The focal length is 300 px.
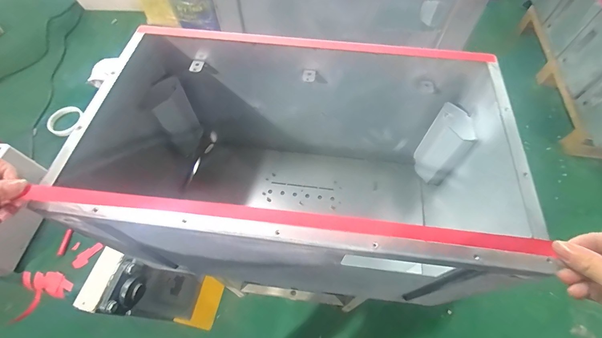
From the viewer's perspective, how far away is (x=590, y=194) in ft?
4.871

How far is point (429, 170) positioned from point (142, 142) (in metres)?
0.509

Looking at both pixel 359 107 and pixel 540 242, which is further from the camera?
pixel 359 107

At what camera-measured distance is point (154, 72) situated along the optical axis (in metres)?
0.495

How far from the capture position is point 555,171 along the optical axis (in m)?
1.511

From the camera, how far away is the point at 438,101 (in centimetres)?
52.4

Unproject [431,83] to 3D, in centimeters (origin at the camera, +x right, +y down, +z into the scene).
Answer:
(20.9, -13.7, 47.6)

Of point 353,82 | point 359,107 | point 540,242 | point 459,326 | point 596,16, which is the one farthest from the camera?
point 596,16

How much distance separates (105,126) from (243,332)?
41.12 inches

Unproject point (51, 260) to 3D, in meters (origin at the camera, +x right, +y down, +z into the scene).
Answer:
(-0.498, 0.182, 0.590)

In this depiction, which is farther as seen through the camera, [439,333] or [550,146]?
[550,146]

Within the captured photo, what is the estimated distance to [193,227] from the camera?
0.993 ft

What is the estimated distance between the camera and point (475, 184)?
463mm

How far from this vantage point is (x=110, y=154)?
42.5cm

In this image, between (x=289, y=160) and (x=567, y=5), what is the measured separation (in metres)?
2.056

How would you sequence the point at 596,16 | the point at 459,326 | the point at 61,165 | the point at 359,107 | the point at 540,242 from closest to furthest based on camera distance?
the point at 540,242 < the point at 61,165 < the point at 359,107 < the point at 459,326 < the point at 596,16

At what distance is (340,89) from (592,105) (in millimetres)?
1625

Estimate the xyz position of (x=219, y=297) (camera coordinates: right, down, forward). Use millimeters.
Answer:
(-349, 555, 1276)

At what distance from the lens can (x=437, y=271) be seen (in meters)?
0.374

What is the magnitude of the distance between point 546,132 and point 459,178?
153.1 cm

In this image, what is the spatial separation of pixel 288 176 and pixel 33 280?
1.771ft

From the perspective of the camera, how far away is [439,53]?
444 millimetres

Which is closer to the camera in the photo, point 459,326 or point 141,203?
point 141,203
